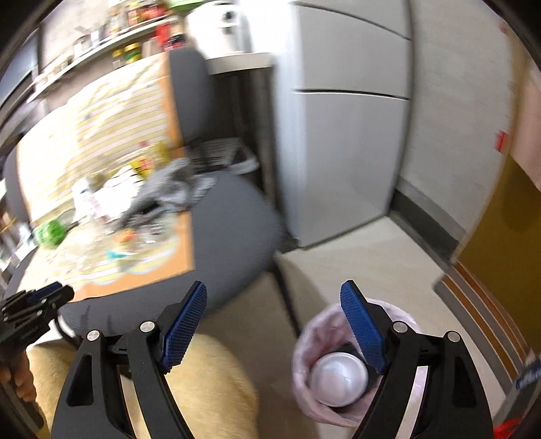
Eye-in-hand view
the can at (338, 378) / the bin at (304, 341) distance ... 0.173 m
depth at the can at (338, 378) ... 0.373 m
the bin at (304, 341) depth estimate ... 0.336 m
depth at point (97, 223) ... 0.353 m
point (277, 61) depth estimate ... 0.477 m
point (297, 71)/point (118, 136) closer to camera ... Point (118, 136)
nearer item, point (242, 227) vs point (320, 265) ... Point (242, 227)
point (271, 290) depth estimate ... 0.736 m
